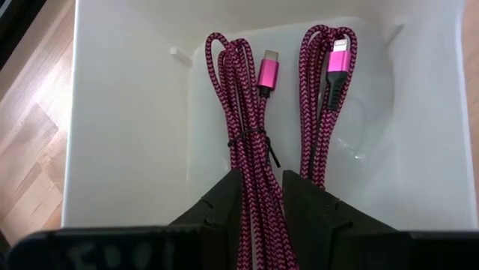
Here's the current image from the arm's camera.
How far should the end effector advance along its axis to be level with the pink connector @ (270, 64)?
0.04 m ahead.
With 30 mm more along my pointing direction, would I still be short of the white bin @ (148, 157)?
no
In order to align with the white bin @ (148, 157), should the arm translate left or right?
The answer is left.
